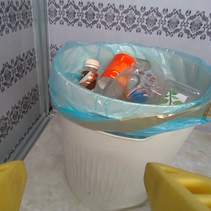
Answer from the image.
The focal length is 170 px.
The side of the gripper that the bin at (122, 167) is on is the right.
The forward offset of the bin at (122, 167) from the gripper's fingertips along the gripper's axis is 0.13 meters.
